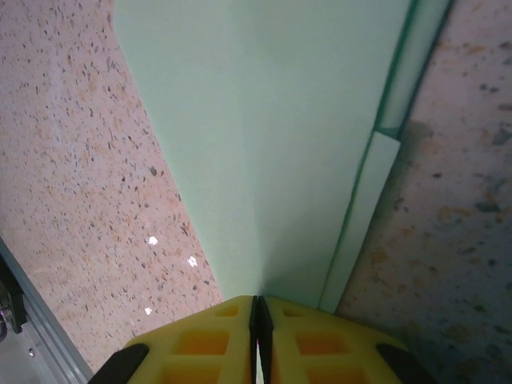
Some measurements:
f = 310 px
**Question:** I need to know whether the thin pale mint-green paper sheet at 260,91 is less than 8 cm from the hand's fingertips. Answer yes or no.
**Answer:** yes

